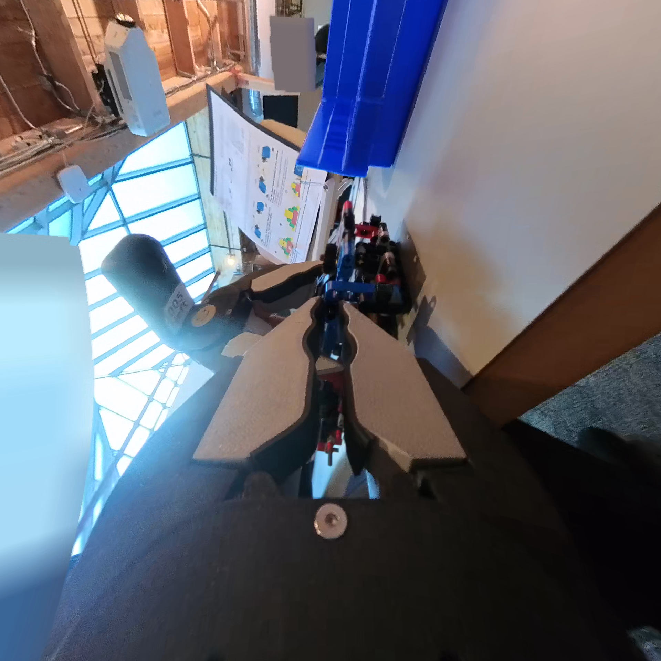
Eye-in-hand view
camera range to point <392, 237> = 0.24 meters
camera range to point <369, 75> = 0.23 meters
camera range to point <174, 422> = 0.07 meters
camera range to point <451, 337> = 0.11 meters
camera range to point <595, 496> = 0.28 meters
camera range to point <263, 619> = 0.04 meters
